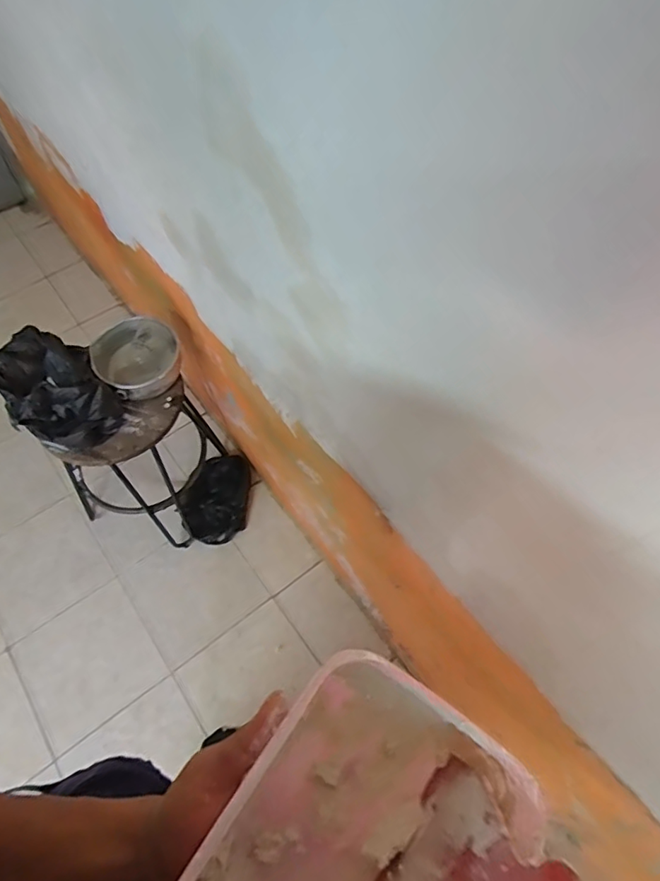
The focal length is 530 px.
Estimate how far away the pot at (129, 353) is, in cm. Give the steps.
Edges: (89, 358), (180, 358)
True span ≈ 20.5 cm
Span in pixels = 180 - 89 = 91 px
Distance from the camera = focal length · true span / span in pixels = 530 · 20.5 / 91 = 119.4 cm
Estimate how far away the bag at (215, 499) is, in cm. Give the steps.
Edges: (215, 456), (215, 545)
True span ≈ 25.6 cm
Span in pixels = 545 - 456 = 89 px
Distance from the camera = focal length · true span / span in pixels = 530 · 25.6 / 89 = 152.4 cm
